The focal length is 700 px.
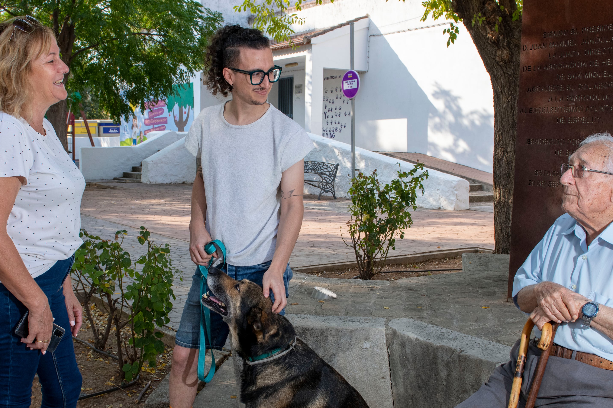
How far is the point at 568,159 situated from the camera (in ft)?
15.2

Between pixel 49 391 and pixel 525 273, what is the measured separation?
206 cm

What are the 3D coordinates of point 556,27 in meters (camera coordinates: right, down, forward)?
(1.79, -1.27, 5.32)

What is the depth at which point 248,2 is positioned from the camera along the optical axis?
10.7m

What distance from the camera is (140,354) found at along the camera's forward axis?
5239 millimetres

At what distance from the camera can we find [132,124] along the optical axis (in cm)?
3722

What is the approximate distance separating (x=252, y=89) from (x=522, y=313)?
9.94ft

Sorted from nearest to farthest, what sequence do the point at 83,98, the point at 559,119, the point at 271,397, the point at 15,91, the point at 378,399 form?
the point at 15,91 → the point at 271,397 → the point at 378,399 → the point at 559,119 → the point at 83,98

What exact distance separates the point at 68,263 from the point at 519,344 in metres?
1.85

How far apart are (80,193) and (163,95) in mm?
18640

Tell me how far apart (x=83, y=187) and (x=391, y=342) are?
6.63ft

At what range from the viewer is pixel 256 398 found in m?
3.09

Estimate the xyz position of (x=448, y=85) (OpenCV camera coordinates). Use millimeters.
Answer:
(4472, -3735, 23016)

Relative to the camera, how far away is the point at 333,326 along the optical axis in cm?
410

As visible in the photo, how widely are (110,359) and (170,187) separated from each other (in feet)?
55.3

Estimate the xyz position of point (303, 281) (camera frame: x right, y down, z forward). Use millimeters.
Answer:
(-26, 666, 5950)

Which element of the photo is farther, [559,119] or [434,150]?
[434,150]

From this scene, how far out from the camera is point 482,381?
3.44 metres

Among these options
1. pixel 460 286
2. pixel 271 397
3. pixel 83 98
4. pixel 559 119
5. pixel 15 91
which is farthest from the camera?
pixel 83 98

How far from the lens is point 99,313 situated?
6440mm

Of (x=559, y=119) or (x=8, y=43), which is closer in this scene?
(x=8, y=43)

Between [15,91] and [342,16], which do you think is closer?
[15,91]

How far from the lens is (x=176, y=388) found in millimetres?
3540
